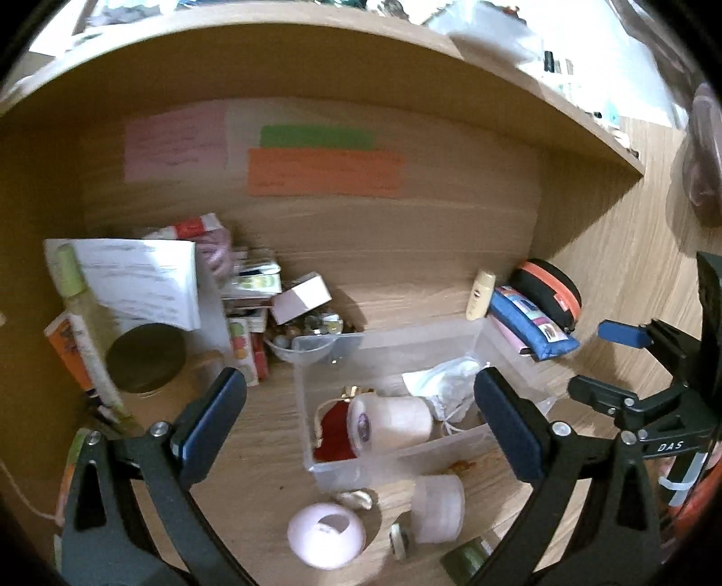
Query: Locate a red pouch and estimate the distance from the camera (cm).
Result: [334, 433], 25.3 cm
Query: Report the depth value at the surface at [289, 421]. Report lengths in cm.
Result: 27.9 cm.
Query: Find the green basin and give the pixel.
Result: This photo doesn't show any green basin.
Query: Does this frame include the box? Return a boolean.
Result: True
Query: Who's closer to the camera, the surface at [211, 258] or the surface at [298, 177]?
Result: The surface at [211, 258].
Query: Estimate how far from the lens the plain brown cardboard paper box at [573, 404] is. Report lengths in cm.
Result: No plain brown cardboard paper box in view, so I can't say.
